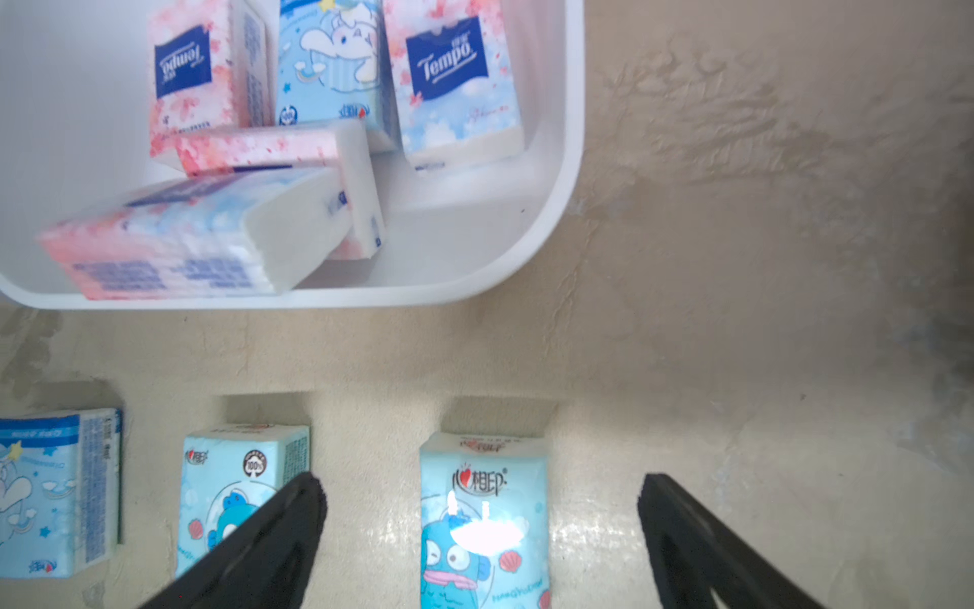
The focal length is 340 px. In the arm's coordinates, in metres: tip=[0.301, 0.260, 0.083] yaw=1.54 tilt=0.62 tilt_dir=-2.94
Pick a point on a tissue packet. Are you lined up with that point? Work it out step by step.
Tissue packet: at (485, 476)
Where the gripper would land if it went straight down: (501, 450)
Error right in the image ~ -0.006 m
Error up in the image ~ -0.008 m
Image right, in the arm's axes = (cos(yaw), sin(yaw)) = (cos(1.54), sin(1.54)) = (0.031, 1.000)
Image up, in the arm's axes = (-sin(yaw), cos(yaw)) = (-1.000, 0.031)
Move = error right * image right + error up * image up = -0.006 * (0.031, 1.000) + (-0.008) * (-1.000, 0.031) = (0.008, -0.006) m
New position = tip + move = (0.301, 0.260) + (0.008, -0.006) = (0.309, 0.254) m
Length of the move = sqrt(0.008**2 + (-0.006)**2) = 0.010 m
Lined up (within 0.02 m)? 0.010 < 0.02, so yes
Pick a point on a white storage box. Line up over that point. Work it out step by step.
White storage box: at (468, 221)
Where the gripper would land if it went straight down: (501, 450)
Error right in the image ~ -0.018 m
Error up in the image ~ 0.097 m
Image right, in the arm's axes = (cos(yaw), sin(yaw)) = (cos(1.54), sin(1.54)) = (0.031, 1.000)
Image up, in the arm's axes = (-sin(yaw), cos(yaw)) = (-1.000, 0.031)
Move = error right * image right + error up * image up = -0.018 * (0.031, 1.000) + 0.097 * (-1.000, 0.031) = (-0.098, -0.015) m
New position = tip + move = (0.301, 0.260) + (-0.098, -0.015) = (0.203, 0.245) m
Length of the move = sqrt((-0.098)**2 + (-0.015)**2) = 0.099 m
Lined up to begin with (within 0.02 m)? 0.099 >= 0.02, so no
